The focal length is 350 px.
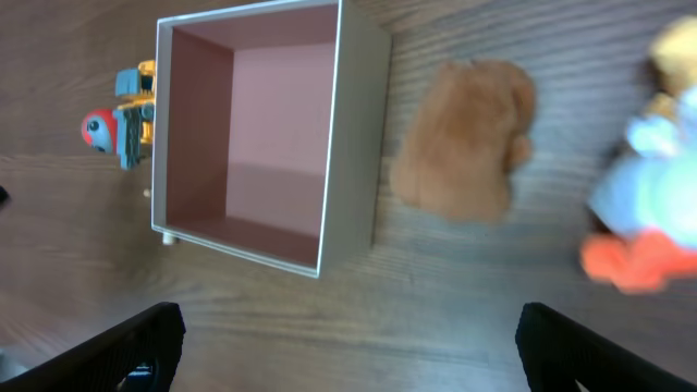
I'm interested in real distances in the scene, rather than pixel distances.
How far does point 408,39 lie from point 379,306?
23.8cm

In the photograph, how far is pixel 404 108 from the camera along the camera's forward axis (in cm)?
30.6

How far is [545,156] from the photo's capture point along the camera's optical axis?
0.26 meters

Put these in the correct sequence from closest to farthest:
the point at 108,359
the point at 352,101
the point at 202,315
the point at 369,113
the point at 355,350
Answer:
the point at 108,359 → the point at 352,101 → the point at 369,113 → the point at 355,350 → the point at 202,315

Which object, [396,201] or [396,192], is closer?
[396,192]

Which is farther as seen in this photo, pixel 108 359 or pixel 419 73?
pixel 419 73

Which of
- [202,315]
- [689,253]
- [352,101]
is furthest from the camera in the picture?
[202,315]

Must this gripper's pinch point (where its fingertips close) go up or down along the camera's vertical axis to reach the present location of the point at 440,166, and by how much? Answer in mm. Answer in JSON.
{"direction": "up", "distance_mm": 52}

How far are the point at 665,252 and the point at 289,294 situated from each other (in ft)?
1.01

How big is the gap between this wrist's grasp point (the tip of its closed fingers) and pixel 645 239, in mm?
182

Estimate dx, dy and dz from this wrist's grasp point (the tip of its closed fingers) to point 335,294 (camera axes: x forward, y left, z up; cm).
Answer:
(25.4, 0.9, -6.4)

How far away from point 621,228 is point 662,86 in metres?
0.10

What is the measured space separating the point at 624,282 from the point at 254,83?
358 mm

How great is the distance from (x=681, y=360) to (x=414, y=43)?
0.966 ft

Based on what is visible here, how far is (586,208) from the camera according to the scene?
248mm

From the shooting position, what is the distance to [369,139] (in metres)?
0.29

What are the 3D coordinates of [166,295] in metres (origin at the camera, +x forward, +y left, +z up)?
(0.473, 0.242, -0.136)

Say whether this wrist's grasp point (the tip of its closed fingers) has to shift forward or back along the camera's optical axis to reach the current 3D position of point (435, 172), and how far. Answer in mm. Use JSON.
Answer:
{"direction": "forward", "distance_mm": 120}

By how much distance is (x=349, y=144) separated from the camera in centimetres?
25.9

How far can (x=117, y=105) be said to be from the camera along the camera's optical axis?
0.51 m

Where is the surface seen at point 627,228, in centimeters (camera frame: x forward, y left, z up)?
(19.2, -15.5, -1.8)

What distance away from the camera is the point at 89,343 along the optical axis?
0.07 m

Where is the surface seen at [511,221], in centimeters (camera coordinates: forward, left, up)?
(27.1, -12.8, -2.1)

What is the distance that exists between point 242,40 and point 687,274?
396 mm

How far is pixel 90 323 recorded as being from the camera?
570 mm

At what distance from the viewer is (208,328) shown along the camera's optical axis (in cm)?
43.7

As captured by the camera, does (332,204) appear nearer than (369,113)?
Yes
